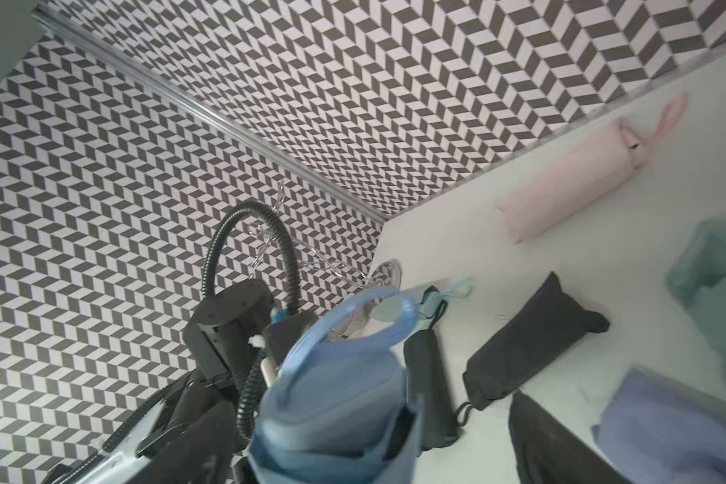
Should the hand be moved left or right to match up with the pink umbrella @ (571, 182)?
right

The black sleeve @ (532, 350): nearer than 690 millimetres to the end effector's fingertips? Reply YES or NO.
YES

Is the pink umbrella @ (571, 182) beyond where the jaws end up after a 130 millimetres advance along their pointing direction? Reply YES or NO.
YES

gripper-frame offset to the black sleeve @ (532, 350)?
right by 212 millimetres, down by 152 millimetres, forward by 177 millimetres

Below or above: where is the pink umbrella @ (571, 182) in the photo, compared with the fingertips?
above

